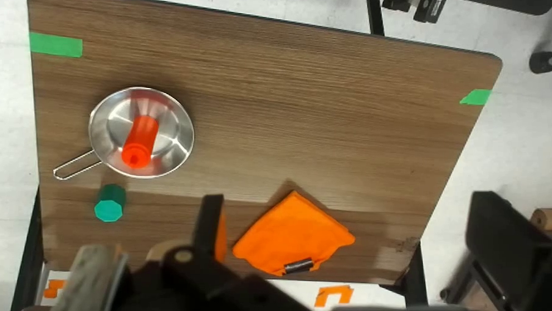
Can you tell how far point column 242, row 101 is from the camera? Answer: 620 millimetres
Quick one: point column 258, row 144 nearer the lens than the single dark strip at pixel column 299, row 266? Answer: yes
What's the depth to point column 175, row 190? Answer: 680 millimetres
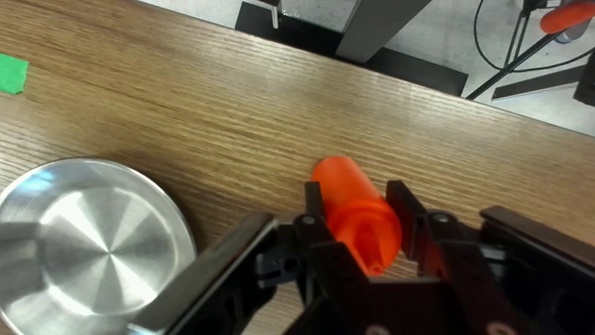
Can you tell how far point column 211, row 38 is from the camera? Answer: 237 millimetres
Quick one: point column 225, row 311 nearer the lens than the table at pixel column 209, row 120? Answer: yes
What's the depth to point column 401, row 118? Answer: 241 millimetres
